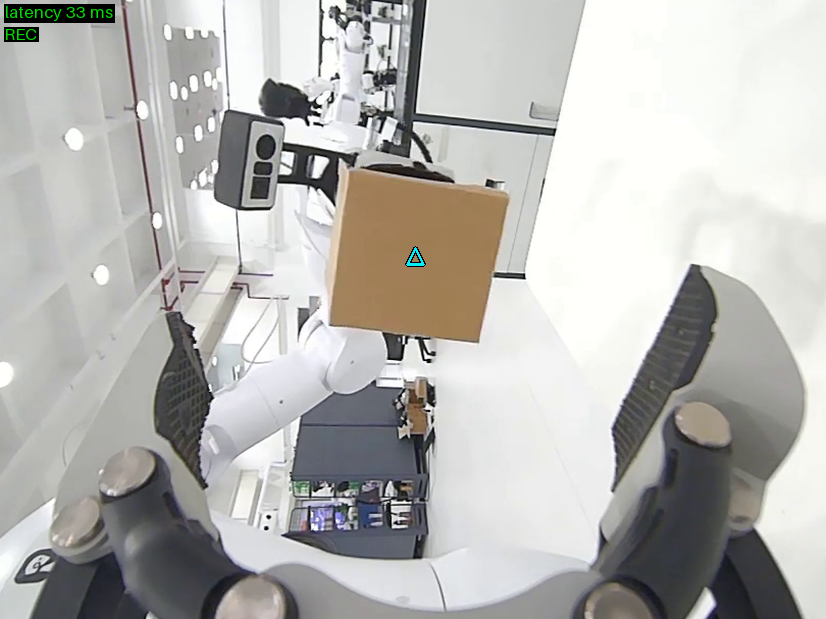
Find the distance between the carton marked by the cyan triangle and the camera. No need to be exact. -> The camera is 10 inches from the carton marked by the cyan triangle.
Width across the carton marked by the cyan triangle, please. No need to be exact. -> That'd be about 3 inches.
